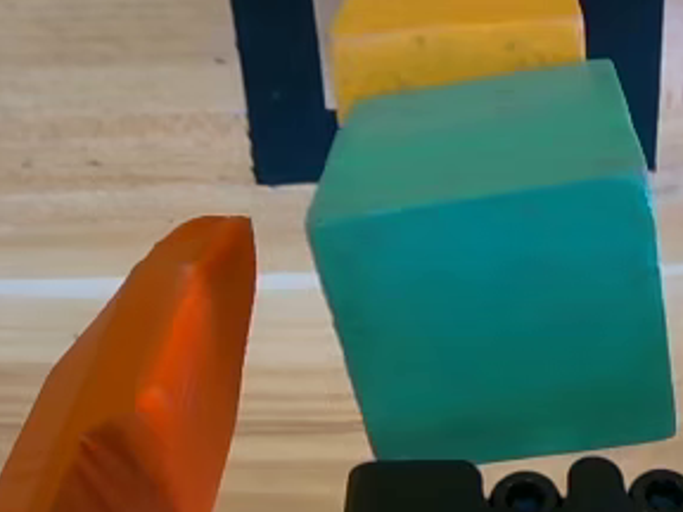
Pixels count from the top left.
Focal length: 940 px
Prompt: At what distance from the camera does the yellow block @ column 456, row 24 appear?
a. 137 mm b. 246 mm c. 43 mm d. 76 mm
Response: a.

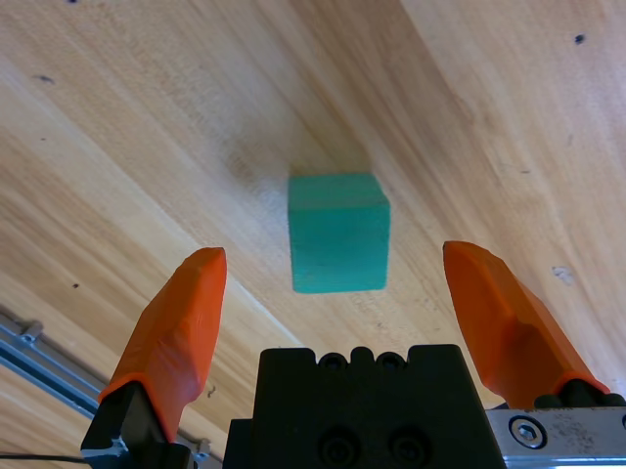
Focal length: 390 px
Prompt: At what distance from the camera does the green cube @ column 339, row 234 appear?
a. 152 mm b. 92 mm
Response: a.

